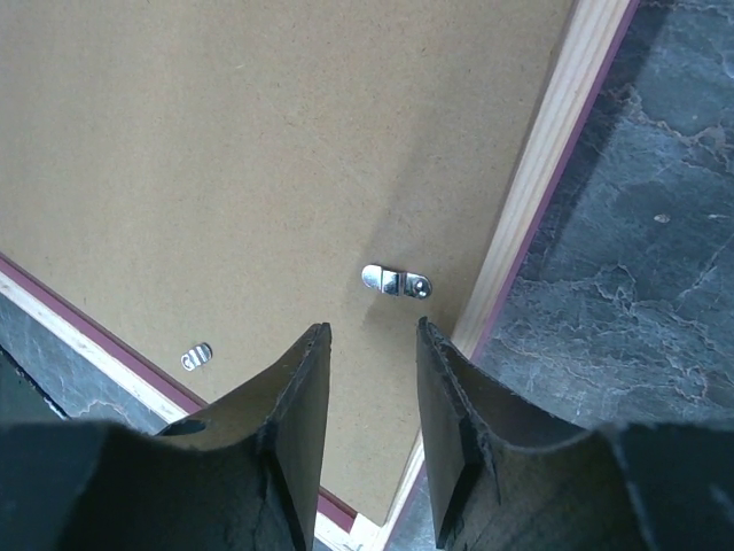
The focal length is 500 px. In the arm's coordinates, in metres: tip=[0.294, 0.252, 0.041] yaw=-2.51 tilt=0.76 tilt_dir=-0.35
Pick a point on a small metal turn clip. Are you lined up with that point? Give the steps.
Small metal turn clip: pixel (392, 281)
Spot straight below the gripper: (392, 319)
Offset right in the picture ≈ 0.001 m
Offset up in the picture ≈ 0.014 m
Picture right, in the arm's axes = (cos(yaw), sin(yaw)) = (cos(-2.51), sin(-2.51)) = (-0.807, -0.590)
Picture up, in the arm's axes = (-sin(yaw), cos(yaw)) = (0.590, -0.807)
Move = offset right * picture right + offset up * picture up = 0.001 * (-0.807, -0.590) + 0.014 * (0.590, -0.807) = (0.007, -0.012) m
Target = tip + move = (0.294, 0.252) + (0.007, -0.012) = (0.301, 0.240) m
Distance to move = sqrt(0.007^2 + (-0.012)^2) = 0.014 m
Lined up (within 0.02 m)? 0.014 < 0.02, so yes
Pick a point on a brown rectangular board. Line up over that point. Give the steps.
Brown rectangular board: pixel (207, 154)
Spot straight below the gripper: (392, 319)
Offset right in the picture ≈ -0.076 m
Offset up in the picture ≈ 0.051 m
Picture right, in the arm's axes = (cos(yaw), sin(yaw)) = (cos(-2.51), sin(-2.51)) = (-0.807, -0.590)
Picture up, in the arm's axes = (-sin(yaw), cos(yaw)) = (0.590, -0.807)
Move = offset right * picture right + offset up * picture up = -0.076 * (-0.807, -0.590) + 0.051 * (0.590, -0.807) = (0.091, 0.004) m
Target = tip + move = (0.294, 0.252) + (0.091, 0.004) = (0.385, 0.256) m
Distance to move = sqrt(0.091^2 + 0.004^2) = 0.091 m
Lined up already (within 0.02 m)? 0.091 >= 0.02, so no
